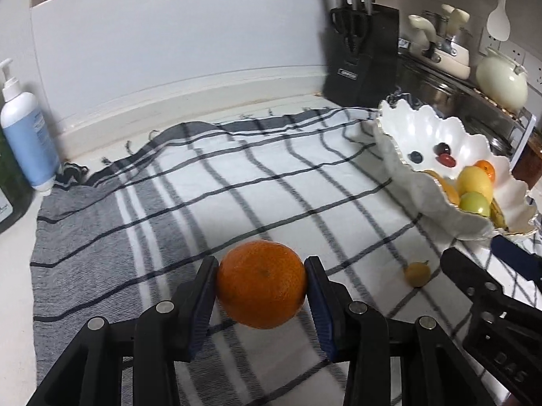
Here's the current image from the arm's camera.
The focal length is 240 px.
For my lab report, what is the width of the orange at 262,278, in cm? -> 4.1 cm.
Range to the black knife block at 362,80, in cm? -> 37.8 cm.
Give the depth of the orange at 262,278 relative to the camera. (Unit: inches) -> 3.9 in.
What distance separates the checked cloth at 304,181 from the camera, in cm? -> 26.7 cm.
